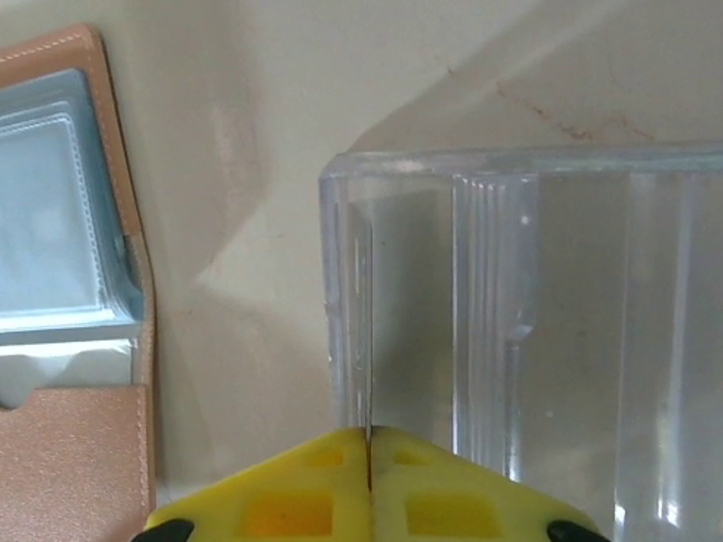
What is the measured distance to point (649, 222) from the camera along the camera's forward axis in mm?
109

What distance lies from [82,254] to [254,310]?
0.048 meters

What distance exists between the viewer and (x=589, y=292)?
0.117 m

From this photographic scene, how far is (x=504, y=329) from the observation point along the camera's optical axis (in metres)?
0.124

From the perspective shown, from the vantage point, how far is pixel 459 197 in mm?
124

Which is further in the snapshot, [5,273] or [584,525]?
[5,273]

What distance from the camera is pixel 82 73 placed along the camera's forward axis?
0.152 meters

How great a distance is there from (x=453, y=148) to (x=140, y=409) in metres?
0.108

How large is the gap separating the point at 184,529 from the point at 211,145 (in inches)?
4.24

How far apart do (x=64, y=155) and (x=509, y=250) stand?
4.55 inches

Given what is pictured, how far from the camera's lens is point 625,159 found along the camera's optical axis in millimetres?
109

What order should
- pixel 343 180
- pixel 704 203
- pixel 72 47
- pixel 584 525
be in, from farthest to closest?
pixel 72 47 → pixel 343 180 → pixel 704 203 → pixel 584 525

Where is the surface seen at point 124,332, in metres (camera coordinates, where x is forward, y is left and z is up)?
(0.162, 0.067, -0.017)

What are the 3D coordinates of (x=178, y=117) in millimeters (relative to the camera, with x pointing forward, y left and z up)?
(151, 48, 41)

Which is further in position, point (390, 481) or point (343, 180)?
point (343, 180)

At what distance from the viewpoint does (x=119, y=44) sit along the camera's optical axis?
15.3 cm

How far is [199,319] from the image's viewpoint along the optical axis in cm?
16.0

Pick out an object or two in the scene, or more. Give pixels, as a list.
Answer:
- clear box (568, 326)
